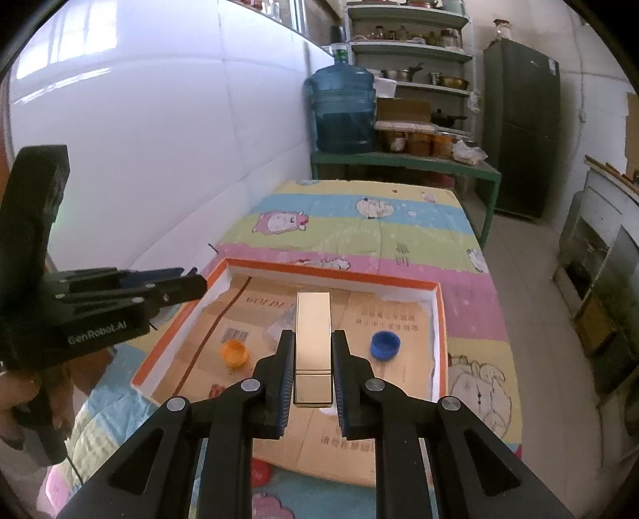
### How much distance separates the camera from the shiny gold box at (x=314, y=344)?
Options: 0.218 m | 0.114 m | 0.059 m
0.114 m

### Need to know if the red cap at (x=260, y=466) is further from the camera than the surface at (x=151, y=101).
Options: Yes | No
No

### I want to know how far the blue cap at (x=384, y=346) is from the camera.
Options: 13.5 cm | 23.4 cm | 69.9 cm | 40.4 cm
23.4 cm

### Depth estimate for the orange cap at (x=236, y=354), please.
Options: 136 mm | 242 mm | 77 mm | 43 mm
242 mm

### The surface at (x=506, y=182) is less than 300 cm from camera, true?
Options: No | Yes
Yes

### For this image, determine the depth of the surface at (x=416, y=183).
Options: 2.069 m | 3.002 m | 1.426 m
1.426 m

